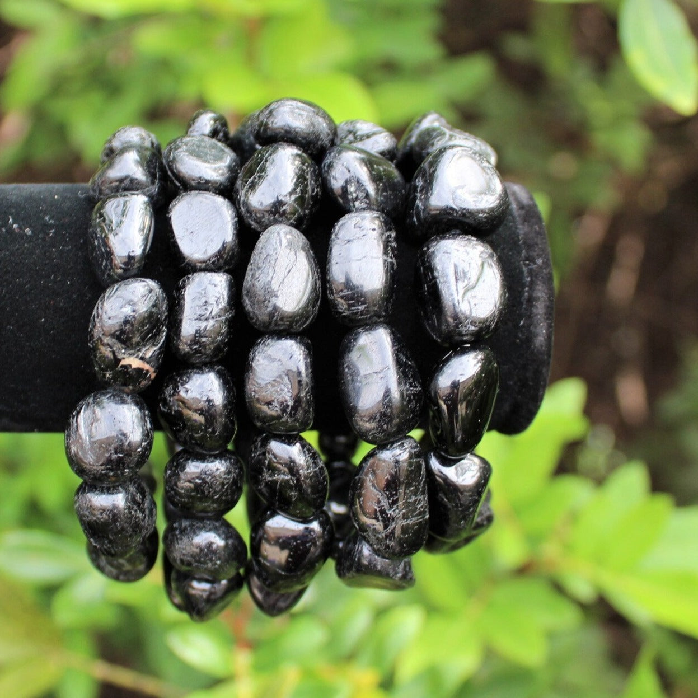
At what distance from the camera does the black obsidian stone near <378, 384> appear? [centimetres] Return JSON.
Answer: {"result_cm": 16.8}
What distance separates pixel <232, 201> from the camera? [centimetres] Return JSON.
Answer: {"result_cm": 18.1}
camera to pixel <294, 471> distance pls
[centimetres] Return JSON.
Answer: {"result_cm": 17.4}
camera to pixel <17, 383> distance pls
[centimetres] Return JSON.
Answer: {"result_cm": 18.6}
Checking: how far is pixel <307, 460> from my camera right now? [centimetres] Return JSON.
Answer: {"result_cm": 17.5}
